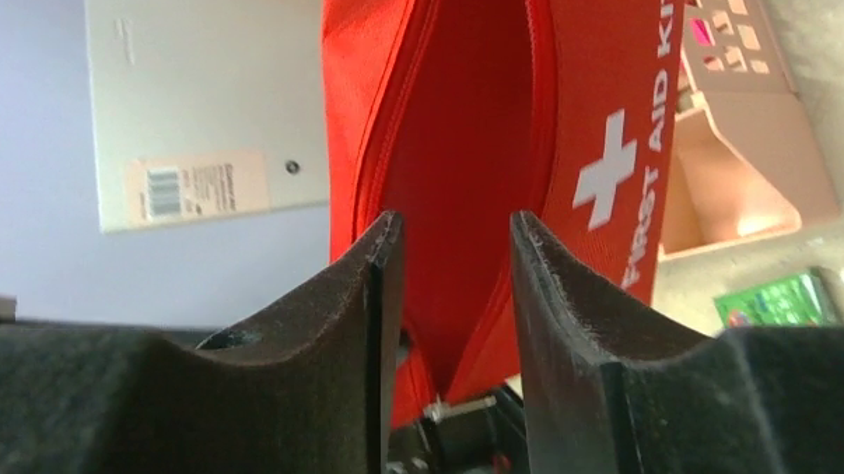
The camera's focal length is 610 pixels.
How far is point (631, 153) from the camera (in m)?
0.196
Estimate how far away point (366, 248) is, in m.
0.115
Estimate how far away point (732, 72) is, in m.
0.293
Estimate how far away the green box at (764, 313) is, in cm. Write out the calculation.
Actual span ≈ 5.6 cm
Edge pixels: (727, 325), (829, 295)
Span in the image = √((829 − 727)² + (325 − 295)²) = 106 px
Depth = focal length × actual span ÷ span in the image = 610 × 5.6 ÷ 106 = 32.2 cm
